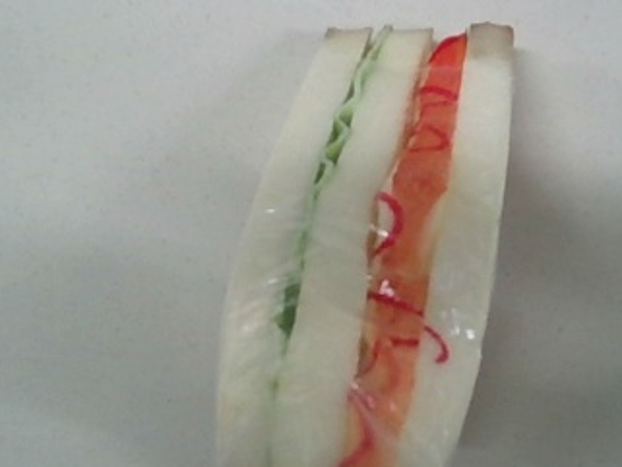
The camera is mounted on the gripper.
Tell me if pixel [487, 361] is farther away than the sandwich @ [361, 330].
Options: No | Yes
Yes
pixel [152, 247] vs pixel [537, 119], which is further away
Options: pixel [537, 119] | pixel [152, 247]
pixel [152, 247]
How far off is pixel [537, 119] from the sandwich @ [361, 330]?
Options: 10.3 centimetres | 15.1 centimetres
10.3 centimetres
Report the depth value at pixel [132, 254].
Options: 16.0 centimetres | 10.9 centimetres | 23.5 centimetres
23.5 centimetres
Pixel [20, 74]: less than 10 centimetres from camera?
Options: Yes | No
No
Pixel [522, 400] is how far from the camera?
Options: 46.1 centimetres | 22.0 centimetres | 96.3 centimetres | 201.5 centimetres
22.0 centimetres
